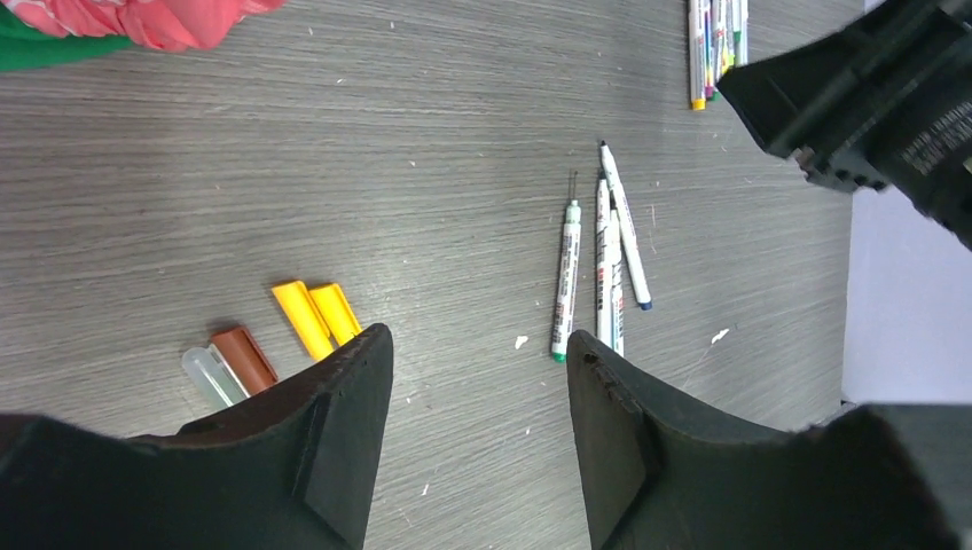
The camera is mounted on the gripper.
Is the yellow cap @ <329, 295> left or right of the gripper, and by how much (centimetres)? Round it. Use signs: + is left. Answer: 7
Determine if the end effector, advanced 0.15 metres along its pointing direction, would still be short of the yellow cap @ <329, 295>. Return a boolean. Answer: False
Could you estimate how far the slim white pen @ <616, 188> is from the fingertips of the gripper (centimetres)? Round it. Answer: 23
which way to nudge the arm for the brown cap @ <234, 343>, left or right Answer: left
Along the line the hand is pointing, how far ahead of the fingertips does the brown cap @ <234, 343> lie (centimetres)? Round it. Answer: 4
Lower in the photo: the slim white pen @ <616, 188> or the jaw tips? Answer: The jaw tips
